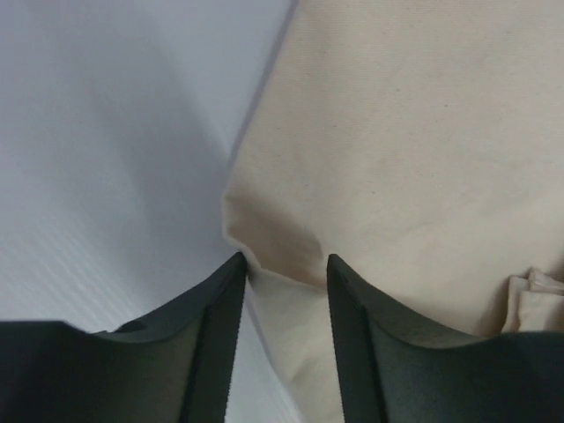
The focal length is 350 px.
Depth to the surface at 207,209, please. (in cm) About 14.3 cm
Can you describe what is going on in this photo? Two dark gripper fingers reach in from the bottom of the view and are at the edge of a beige cloth. The cloth is bunched up between the fingertips and covers much of the right side. A smooth, pale grey surface lies on the left.
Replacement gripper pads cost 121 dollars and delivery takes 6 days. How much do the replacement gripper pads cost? The replacement gripper pads cost 121 dollars.
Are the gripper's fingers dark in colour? Yes, the gripper's fingers are dark.
